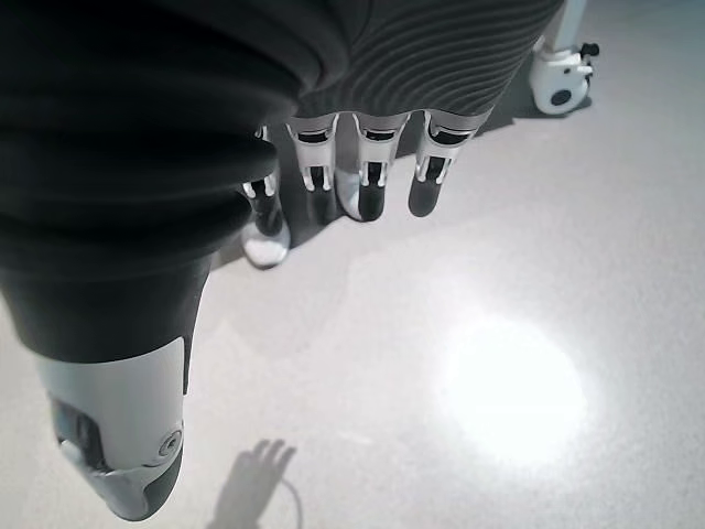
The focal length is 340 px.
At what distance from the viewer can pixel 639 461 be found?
1.437 ft

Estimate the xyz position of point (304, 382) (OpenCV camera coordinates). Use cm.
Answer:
(-7.3, 19.5, 57.4)

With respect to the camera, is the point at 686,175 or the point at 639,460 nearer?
the point at 639,460

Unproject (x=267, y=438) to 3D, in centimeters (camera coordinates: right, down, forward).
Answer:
(-13.0, 27.4, 54.7)

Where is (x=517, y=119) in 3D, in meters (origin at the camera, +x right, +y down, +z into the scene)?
(0.376, -0.331, 0.749)

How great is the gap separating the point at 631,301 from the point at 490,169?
13.48 inches

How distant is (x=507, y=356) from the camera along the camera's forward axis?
529mm

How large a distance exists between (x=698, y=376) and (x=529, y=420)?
24.0cm

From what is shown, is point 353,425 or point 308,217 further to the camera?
point 308,217

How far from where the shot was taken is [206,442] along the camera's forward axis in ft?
1.845

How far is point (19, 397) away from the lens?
67.1 cm

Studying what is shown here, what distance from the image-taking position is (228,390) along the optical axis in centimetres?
59.4

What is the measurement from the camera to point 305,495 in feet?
1.652

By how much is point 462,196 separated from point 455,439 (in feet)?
1.450

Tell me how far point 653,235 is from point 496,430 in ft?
1.401

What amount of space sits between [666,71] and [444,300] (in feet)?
2.463

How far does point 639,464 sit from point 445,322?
30.2 centimetres

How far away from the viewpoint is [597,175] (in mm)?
645

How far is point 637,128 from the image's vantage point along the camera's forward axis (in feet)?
2.228

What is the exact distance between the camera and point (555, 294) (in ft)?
1.821

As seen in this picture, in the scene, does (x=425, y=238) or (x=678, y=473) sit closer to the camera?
(x=678, y=473)
